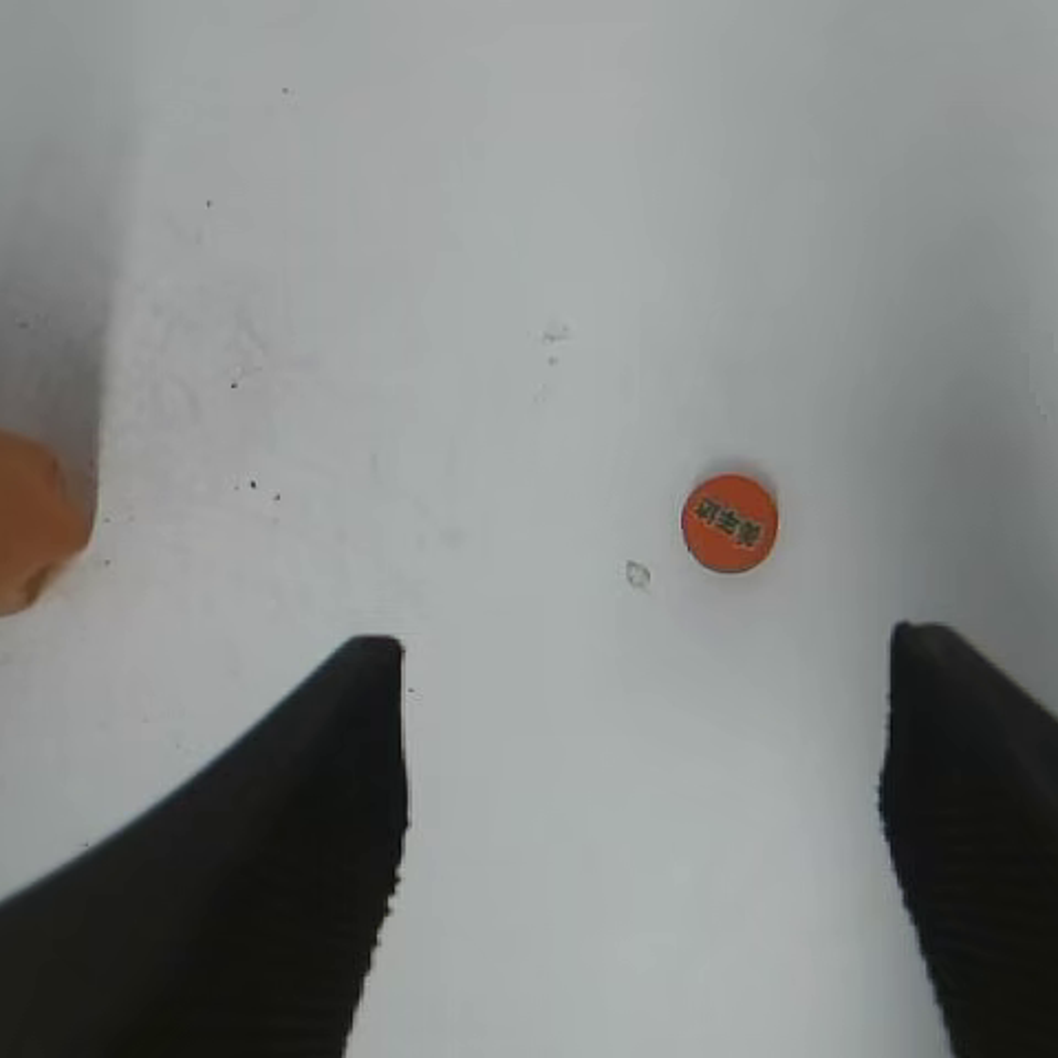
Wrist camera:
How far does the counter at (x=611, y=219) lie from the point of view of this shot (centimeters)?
About 34.7 centimeters.
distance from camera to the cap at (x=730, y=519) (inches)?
About 12.4 inches.
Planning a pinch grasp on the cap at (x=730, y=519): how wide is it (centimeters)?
About 2.8 centimeters.
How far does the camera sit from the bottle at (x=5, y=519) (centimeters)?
About 32.3 centimeters.
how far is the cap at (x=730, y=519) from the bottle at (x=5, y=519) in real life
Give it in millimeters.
About 215 millimeters.
